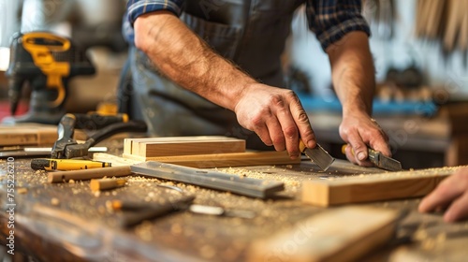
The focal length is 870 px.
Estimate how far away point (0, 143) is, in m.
1.653
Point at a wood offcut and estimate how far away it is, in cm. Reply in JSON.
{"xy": [373, 186], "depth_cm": 115.4}
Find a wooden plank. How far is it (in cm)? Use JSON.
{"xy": [222, 160], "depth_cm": 147.7}
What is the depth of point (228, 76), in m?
1.494
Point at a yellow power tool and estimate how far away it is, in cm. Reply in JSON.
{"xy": [43, 74], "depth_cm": 202.0}
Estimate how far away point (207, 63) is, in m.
1.529
